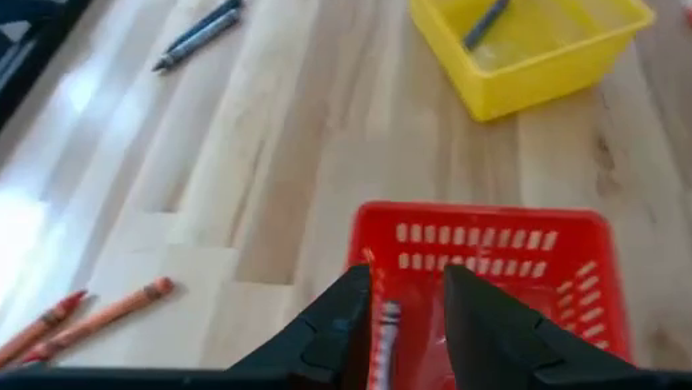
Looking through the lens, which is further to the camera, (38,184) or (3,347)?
(38,184)

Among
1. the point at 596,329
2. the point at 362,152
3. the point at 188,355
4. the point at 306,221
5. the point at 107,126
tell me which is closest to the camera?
the point at 596,329

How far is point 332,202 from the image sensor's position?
0.921 feet

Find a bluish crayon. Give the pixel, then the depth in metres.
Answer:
(487, 20), 0.334 metres

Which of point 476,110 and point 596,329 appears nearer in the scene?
point 596,329

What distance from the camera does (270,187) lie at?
0.969 ft

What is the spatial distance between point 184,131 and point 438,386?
0.841ft

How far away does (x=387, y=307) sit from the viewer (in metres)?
0.23

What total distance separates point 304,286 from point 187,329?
7.1cm

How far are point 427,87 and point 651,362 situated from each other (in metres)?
0.22

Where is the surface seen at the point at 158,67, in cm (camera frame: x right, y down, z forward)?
(-15.8, -10.7, 37.8)

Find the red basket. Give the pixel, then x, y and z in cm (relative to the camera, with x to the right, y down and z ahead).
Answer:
(503,254), at (7.9, 3.0, 21.2)

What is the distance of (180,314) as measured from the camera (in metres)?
0.26

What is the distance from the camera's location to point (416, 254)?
8.93 inches

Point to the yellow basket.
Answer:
[570,62]

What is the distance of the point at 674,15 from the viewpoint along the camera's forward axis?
0.32 meters

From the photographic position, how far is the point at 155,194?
0.31m

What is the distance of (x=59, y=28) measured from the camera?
0.43 meters

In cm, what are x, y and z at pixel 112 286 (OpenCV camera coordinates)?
(-14.5, 5.7, 27.5)

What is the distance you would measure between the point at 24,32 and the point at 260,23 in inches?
8.56
